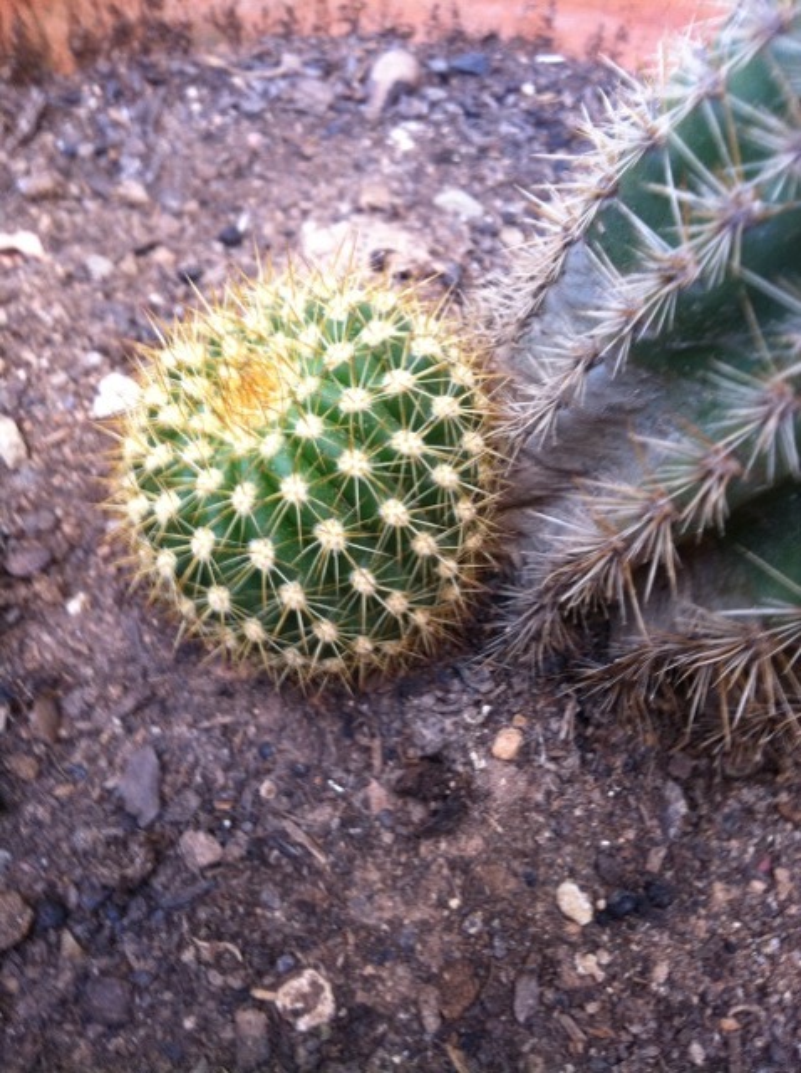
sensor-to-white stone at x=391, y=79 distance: 324 mm
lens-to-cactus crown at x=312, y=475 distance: 222 mm
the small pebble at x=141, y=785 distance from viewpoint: 240 mm
